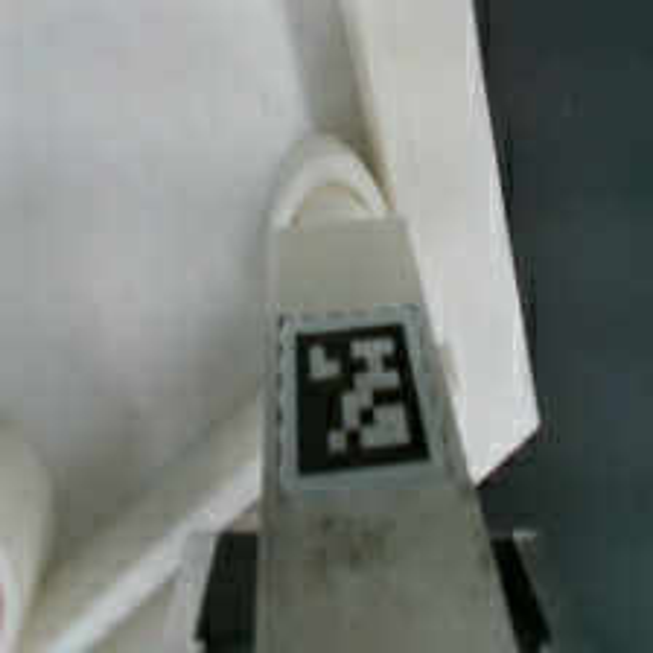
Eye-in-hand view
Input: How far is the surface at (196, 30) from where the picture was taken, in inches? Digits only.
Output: 5.1
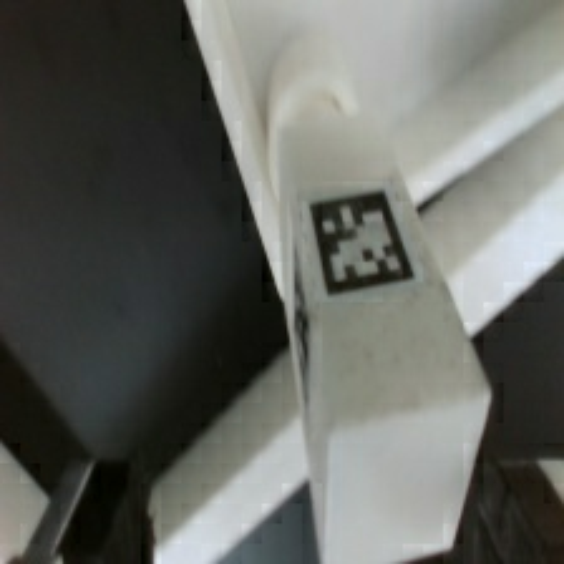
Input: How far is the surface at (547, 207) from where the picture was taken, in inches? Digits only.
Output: 5.8
